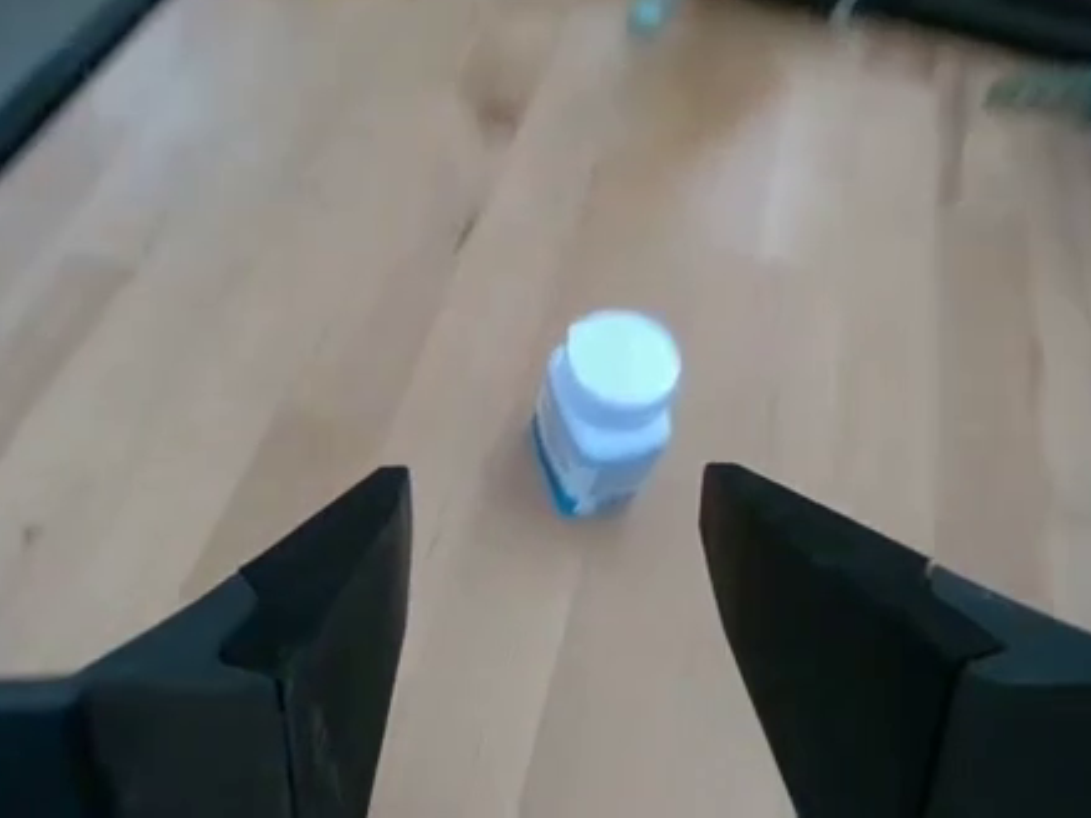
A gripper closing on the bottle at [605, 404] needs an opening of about 5.0 centimeters.
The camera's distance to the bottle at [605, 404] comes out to 27.1 centimeters.
